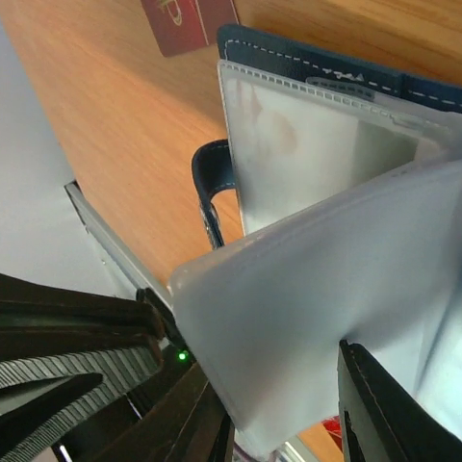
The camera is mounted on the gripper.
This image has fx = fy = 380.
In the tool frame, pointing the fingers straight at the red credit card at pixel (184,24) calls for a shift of 3.5 cm left and 7.9 cm up.
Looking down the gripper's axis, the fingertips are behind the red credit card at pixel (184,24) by 7.2 cm.
